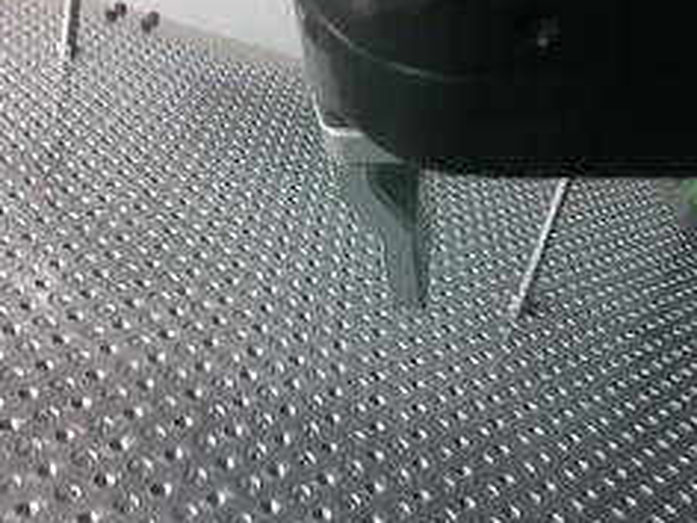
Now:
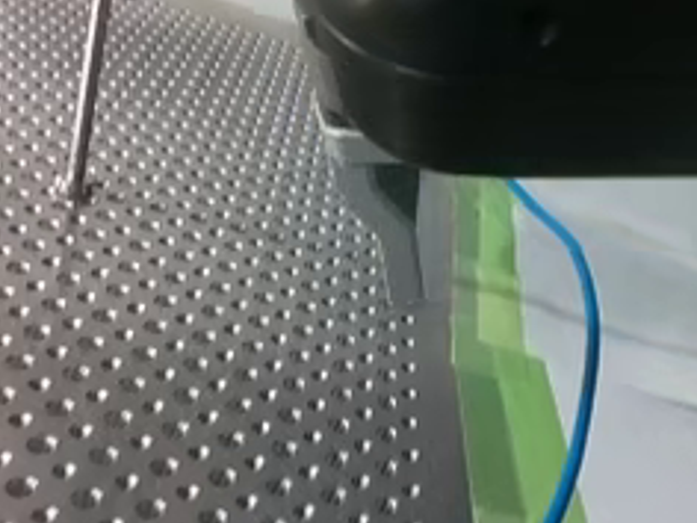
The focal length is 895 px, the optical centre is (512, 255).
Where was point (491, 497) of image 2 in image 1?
out of view
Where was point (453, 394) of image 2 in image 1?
out of view
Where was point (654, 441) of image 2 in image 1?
out of view
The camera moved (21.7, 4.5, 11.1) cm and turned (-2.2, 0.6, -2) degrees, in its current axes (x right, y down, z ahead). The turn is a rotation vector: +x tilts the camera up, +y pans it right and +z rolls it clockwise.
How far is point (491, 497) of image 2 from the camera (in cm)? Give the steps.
Same point in image 1: out of view, so can't triangulate
Depth by eye: about 36.1 cm
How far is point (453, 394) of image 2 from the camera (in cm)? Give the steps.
Same point in image 1: out of view, so can't triangulate
Depth by eye: about 41.1 cm
